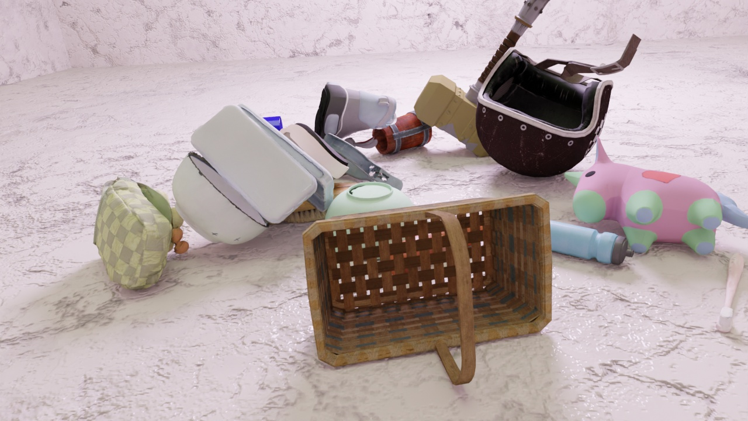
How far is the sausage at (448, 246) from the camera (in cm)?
72.1
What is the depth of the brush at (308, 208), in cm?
87.8
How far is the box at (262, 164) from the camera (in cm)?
81.1
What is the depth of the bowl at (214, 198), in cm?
77.2
